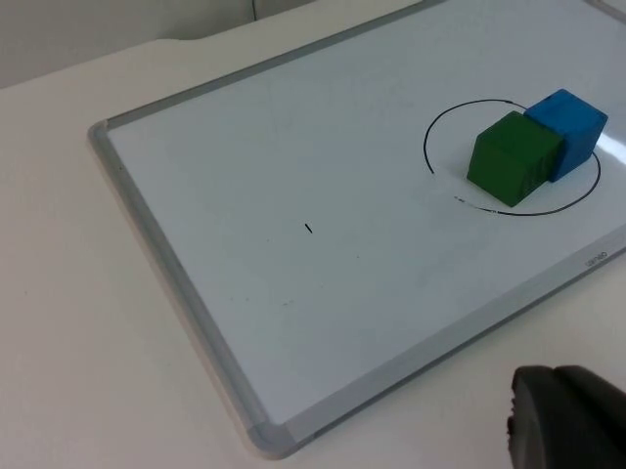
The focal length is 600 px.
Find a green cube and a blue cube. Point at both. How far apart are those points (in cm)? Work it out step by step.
Green cube: at (515, 151), depth ≈ 48.4 cm
Blue cube: at (563, 112), depth ≈ 50.8 cm
Offset across the image ≈ 6.0 cm
Depth offset = 50.8 - 48.4 = 2.4 cm
Straight-line distance = √(offset across the image² + depth offset²) = √(6.0² + 2.4²) = 6.5 cm
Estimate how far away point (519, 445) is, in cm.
11.6
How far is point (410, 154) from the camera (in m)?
0.559
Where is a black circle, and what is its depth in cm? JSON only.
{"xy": [476, 102], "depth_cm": 60.3}
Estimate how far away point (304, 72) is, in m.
0.649
